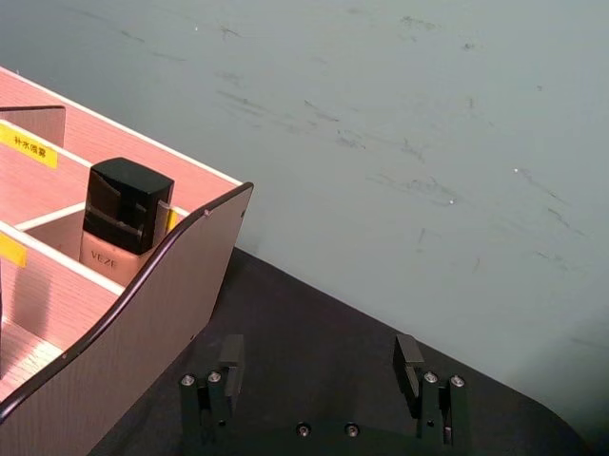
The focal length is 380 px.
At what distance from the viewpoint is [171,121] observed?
0.44 metres

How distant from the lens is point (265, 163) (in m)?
0.42

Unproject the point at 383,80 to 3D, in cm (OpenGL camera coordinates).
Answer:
(7.7, 14.1, -35.5)

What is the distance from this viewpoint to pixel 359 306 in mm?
443

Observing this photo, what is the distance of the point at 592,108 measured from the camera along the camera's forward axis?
315 mm

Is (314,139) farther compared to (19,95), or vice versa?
(314,139)

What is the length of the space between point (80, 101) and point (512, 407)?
60.5 cm

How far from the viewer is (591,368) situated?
1.272ft

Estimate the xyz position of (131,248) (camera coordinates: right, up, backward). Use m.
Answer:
(-0.095, -0.011, -0.207)

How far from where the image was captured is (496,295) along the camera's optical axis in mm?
391

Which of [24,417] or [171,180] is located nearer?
[24,417]

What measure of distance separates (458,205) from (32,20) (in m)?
0.54

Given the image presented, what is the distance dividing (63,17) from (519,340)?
63.1cm

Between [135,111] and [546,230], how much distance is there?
0.47m

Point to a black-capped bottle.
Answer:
(118,223)

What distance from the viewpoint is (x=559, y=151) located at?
332 mm

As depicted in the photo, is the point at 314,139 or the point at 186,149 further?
the point at 186,149

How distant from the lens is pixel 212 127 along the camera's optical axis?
1.388ft
